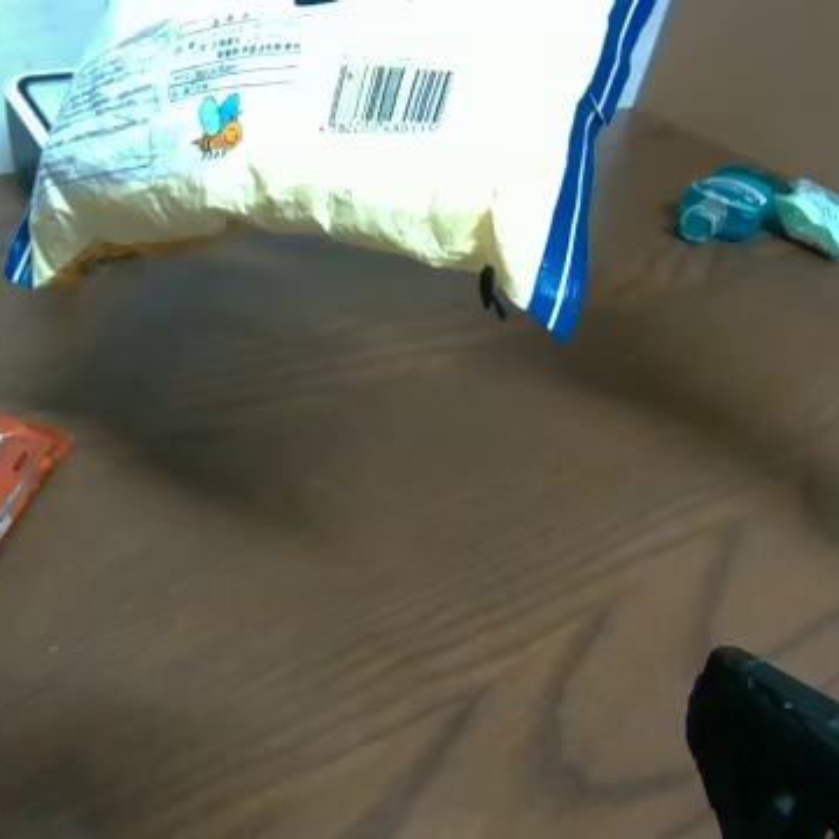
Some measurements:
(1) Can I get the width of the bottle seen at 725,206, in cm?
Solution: About 8.6 cm.
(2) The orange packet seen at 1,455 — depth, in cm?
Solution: That's 35.6 cm.
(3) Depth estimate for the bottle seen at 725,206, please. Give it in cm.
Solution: The camera is 69.1 cm from the bottle seen at 725,206.
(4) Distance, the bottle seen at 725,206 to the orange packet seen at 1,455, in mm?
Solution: Best guess: 656 mm.
